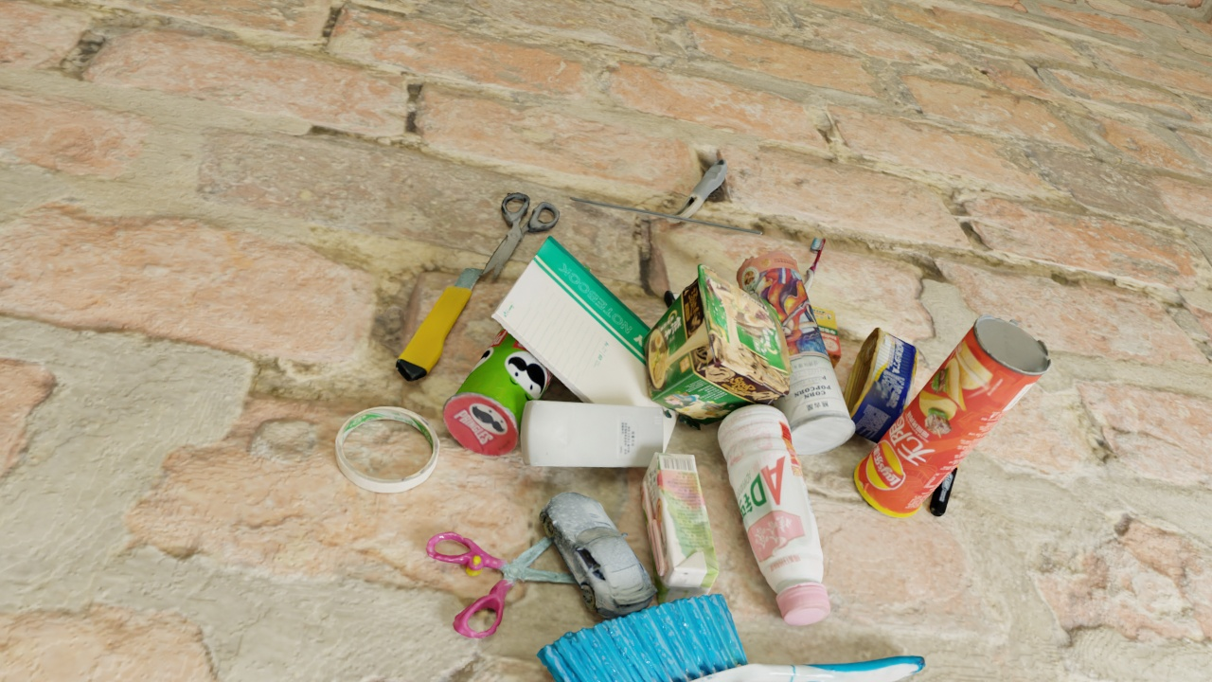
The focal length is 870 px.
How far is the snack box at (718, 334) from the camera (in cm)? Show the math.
Edge pixels: (702, 265), (702, 422)
Actual span across the line of sight ~ 15.3 cm
Apparent span = 422 - 265 = 157 px
Distance from the camera = focal length * actual span / apparent span = 870 * 15.3 / 157 = 84.8 cm
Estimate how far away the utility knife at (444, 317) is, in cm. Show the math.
Edge pixels: (479, 269), (404, 378)
Actual span across the line of sight ~ 13.3 cm
Apparent span = sqrt((479 - 404)**2 + (378 - 269)**2) = 132 px
Distance from the camera = focal length * actual span / apparent span = 870 * 13.3 / 132 = 87.7 cm
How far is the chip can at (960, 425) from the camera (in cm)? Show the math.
Edge pixels: (1024, 331), (876, 510)
Actual span across the line of sight ~ 21.1 cm
Apparent span = sqrt((1024 - 876)**2 + (510 - 331)**2) = 232 px
Distance from the camera = focal length * actual span / apparent span = 870 * 21.1 / 232 = 79.1 cm
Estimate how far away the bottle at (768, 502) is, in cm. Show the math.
Edge pixels: (745, 406), (809, 624)
Actual span across the line of sight ~ 20.2 cm
Apparent span = sqrt((809 - 745)**2 + (624 - 406)**2) = 227 px
Distance from the camera = focal length * actual span / apparent span = 870 * 20.2 / 227 = 77.4 cm
